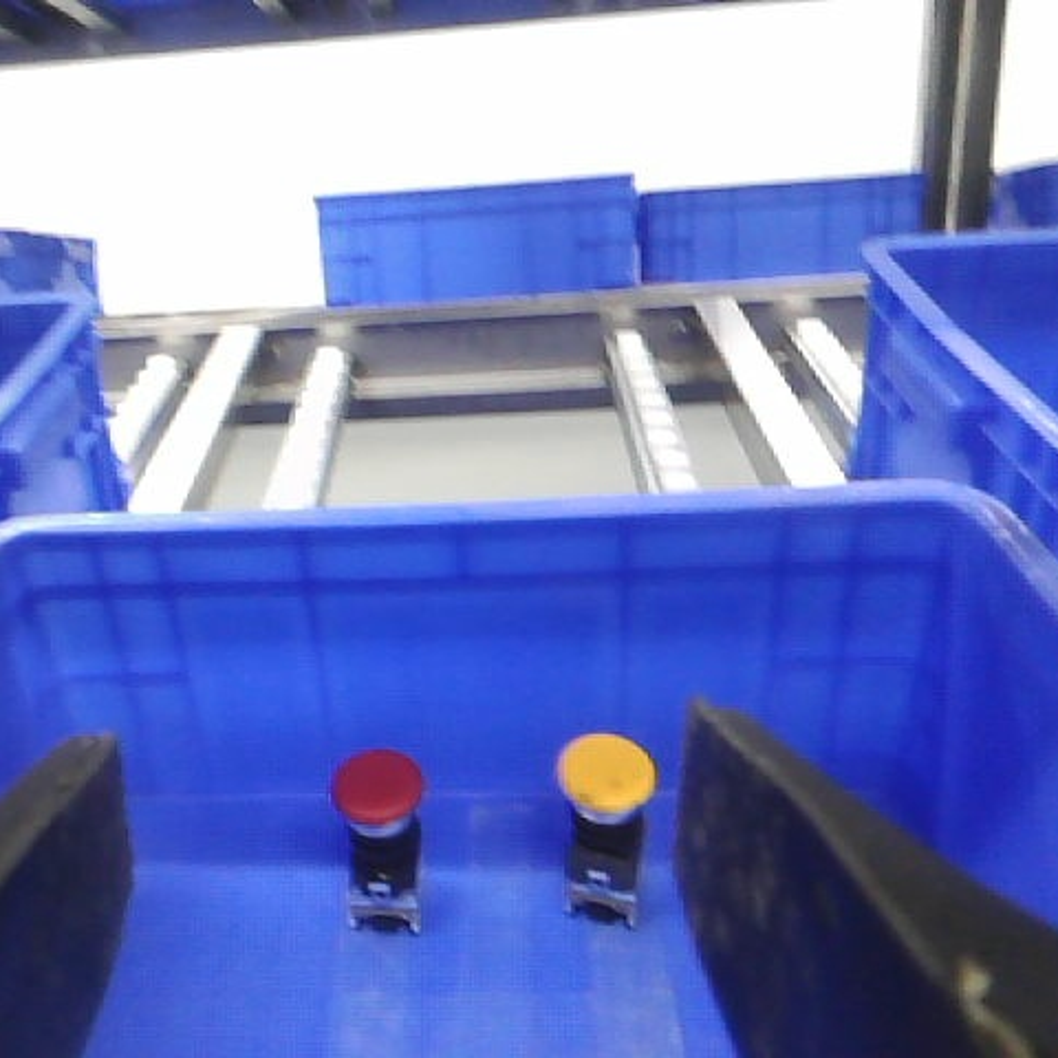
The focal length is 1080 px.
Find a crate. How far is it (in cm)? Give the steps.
Pixel: (457, 243)
Opposite edges: (323, 253), (635, 231)
Apparent size = √((635 − 323)² + (253 − 231)²) = 313 px
Real size ≈ 37.9 cm
Distance from the camera = focal length × real size / apparent size = 1080 × 37.9 / 313 = 130.8 cm
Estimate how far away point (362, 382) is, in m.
1.062
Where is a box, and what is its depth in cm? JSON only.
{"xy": [761, 230], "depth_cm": 155.8}
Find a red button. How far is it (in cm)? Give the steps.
Pixel: (378, 787)
Opposite edges: (331, 787), (424, 787)
Apparent size = 424 − 331 = 93 px
Real size ≈ 3.7 cm
Distance from the camera = focal length × real size / apparent size = 1080 × 3.7 / 93 = 43.0 cm
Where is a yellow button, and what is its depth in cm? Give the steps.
Pixel: (609, 776)
Opposite edges: (558, 773), (655, 773)
Apparent size = 655 − 558 = 97 px
Real size ≈ 3.7 cm
Distance from the camera = focal length × real size / apparent size = 1080 × 3.7 / 97 = 41.2 cm
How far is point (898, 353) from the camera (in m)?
0.618
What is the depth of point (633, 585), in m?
0.454
